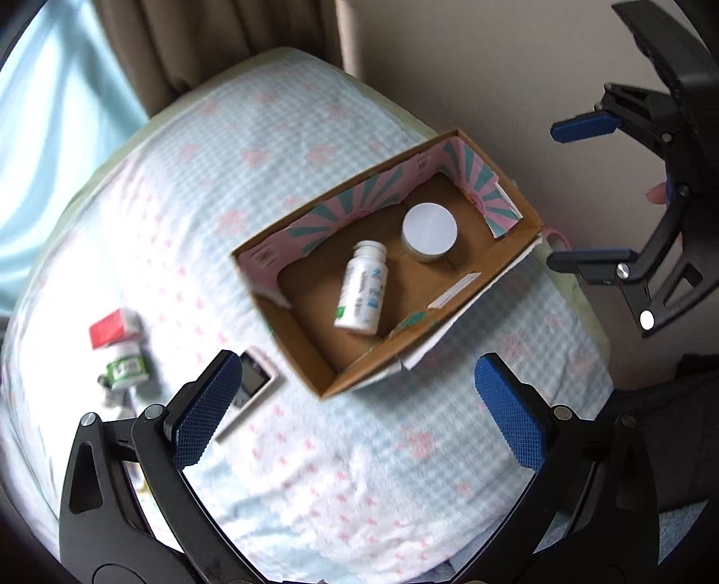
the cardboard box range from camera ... 35.8 cm.
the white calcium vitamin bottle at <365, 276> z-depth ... 31.6 cm.
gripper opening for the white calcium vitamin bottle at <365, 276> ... 4.8 cm.
